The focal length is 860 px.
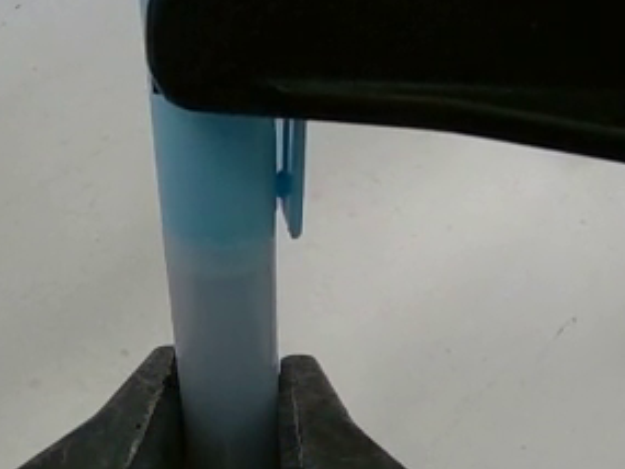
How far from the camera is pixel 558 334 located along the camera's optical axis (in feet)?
1.524

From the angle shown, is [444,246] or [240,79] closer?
[240,79]

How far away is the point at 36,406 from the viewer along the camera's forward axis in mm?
347

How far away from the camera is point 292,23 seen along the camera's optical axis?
0.083 meters

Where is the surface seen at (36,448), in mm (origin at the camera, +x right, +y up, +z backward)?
(-111, -86, -338)

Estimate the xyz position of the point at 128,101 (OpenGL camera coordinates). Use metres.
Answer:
(-0.097, 0.070, -0.454)

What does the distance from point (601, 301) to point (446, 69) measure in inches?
17.05

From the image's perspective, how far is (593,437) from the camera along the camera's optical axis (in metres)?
0.434

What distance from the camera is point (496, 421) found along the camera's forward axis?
42.0cm

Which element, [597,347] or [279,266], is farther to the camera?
[597,347]

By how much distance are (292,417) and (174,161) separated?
1.38 inches

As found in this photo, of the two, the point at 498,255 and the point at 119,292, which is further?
the point at 498,255

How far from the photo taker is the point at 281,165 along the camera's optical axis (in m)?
0.106

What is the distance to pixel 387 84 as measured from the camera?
0.086 metres

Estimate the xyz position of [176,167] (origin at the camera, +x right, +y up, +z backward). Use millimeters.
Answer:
(-16, 8, -100)

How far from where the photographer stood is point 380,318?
431 millimetres

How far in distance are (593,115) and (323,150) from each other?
1.306 feet

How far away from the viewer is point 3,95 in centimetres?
42.9

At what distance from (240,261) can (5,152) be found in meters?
0.338

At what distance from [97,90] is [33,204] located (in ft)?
0.269

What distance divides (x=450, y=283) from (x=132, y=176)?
0.174 meters

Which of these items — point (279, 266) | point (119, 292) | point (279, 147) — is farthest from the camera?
point (279, 266)

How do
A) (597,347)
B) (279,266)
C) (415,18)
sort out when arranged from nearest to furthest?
(415,18), (279,266), (597,347)
